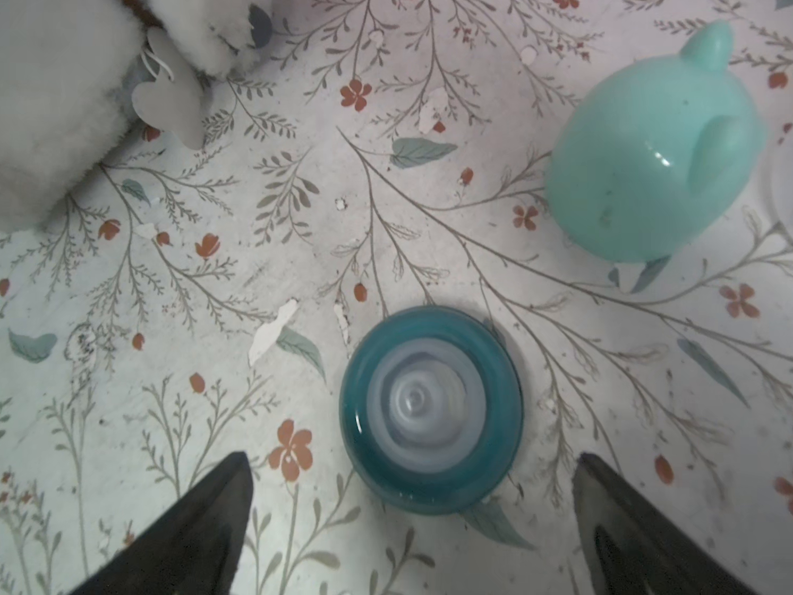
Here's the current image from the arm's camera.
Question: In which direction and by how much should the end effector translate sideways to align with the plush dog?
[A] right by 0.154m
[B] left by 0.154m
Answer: B

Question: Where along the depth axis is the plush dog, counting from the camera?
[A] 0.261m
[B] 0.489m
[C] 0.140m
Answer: C

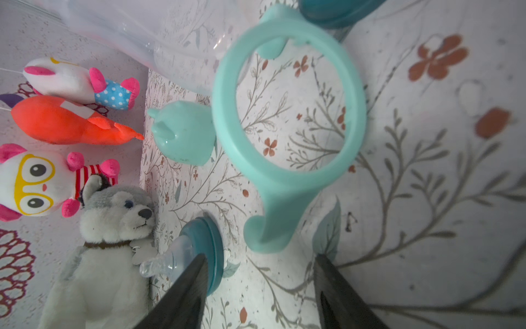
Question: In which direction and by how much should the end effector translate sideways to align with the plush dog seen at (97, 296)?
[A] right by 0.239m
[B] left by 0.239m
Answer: B

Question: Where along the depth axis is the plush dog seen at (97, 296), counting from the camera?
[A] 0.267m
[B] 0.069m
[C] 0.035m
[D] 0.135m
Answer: A

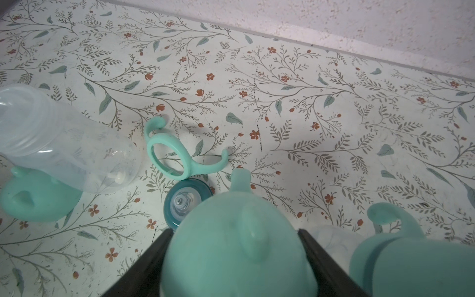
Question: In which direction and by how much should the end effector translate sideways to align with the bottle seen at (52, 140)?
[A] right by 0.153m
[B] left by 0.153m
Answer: B

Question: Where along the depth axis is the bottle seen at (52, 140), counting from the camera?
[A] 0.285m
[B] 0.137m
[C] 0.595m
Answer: B

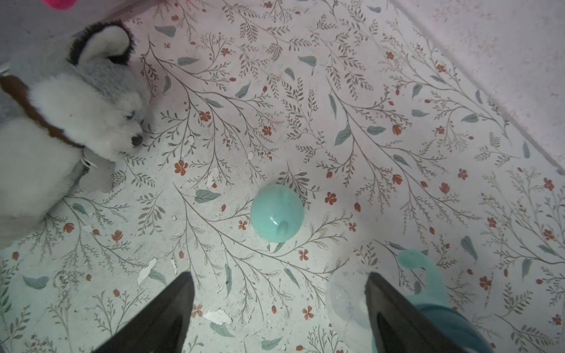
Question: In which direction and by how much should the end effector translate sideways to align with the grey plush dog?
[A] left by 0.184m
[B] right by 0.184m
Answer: A

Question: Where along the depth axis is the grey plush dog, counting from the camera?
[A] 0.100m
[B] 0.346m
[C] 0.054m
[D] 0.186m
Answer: D

